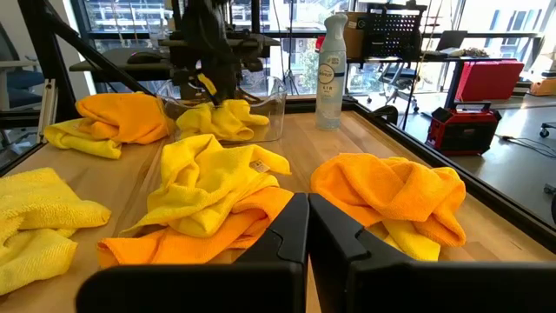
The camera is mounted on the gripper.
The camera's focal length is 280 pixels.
Relative to the gripper, the cloth at <404, 195> is on the right.
Relative to the gripper, the orange towel at <167, 247> is on the left.
To be aimed dead at the orange towel at <167, 247>, I should move in my camera view down.
Measured from the camera, the cloth at <404, 195> is thirty-two centimetres away.
The along-axis distance from the fingertips to the orange towel at <167, 247> works out to fifteen centimetres.
